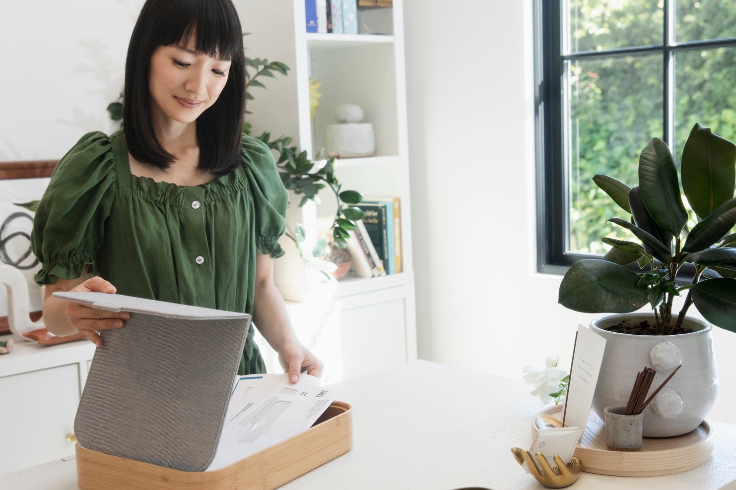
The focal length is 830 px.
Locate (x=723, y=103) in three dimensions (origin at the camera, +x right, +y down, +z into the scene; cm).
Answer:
(107, -43, 248)

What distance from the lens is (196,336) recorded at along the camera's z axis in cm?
104

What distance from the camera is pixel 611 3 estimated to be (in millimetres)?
2694

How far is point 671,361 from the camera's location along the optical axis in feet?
3.73

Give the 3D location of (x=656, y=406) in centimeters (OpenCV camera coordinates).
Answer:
(40, 23, 116)

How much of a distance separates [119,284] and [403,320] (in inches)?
61.6

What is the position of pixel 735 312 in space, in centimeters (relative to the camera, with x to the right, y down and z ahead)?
(49, 9, 110)

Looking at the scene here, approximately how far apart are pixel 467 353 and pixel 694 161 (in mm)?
1998

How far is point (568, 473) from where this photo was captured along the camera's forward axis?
3.60 ft

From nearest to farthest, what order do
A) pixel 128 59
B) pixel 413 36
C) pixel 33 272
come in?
pixel 128 59, pixel 33 272, pixel 413 36

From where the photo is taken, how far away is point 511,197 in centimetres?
287

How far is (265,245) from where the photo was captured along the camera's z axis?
164 centimetres

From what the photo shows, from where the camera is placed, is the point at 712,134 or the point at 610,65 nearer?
the point at 712,134

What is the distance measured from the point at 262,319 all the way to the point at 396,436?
1.53ft

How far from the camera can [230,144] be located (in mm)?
1562

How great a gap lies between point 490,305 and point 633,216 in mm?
1800

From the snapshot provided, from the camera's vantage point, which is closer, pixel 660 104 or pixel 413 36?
pixel 660 104

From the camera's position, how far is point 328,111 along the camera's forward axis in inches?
123

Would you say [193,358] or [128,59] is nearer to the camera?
[193,358]

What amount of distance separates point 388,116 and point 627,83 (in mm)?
806

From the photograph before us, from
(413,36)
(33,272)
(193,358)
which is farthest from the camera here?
(413,36)

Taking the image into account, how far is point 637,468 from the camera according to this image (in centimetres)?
113

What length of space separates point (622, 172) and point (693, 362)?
169cm
